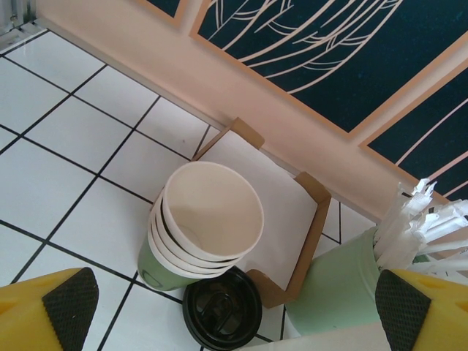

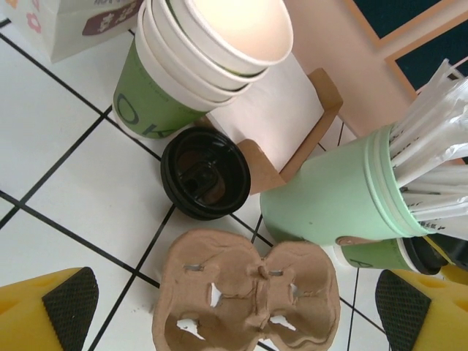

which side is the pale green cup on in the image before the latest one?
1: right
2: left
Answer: 1: right
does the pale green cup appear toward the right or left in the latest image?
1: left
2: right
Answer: 2: right
